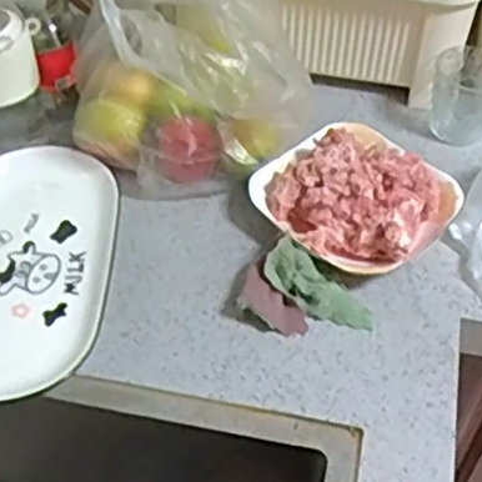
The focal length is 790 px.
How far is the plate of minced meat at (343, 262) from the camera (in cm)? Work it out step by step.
Edges: (281, 154), (430, 244)
Real span ≈ 17.0 cm
Apparent span = √((430 - 281)² + (244 - 154)²) = 174 px
Depth = focal length × real span / apparent span = 790 × 17.0 / 174 = 77.2 cm
